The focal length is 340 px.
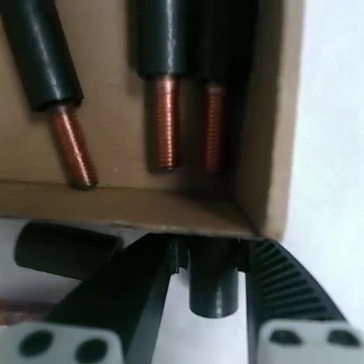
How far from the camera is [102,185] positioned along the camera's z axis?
0.416 ft

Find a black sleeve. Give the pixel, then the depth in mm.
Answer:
(213, 291), 118 mm

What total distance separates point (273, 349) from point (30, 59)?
105mm

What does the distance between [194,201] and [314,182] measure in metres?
0.044

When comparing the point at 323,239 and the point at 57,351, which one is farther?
the point at 323,239

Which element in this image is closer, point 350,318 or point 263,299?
point 263,299

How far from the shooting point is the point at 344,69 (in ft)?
0.364

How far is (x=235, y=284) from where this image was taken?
12.0 cm

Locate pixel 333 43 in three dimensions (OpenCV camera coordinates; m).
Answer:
(0.050, -0.046, 0.111)

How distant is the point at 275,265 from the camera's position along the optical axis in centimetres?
10.3

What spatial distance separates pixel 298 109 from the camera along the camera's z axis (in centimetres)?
11.5

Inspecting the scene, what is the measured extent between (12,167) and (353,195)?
0.405ft

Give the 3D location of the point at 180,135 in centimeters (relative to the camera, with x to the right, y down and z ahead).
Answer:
(-0.1, -1.6, 12.0)

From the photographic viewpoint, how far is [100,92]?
0.400 feet

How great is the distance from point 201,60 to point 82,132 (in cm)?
4.9

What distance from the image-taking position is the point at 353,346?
0.070 m

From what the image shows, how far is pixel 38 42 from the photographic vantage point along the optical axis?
0.356ft
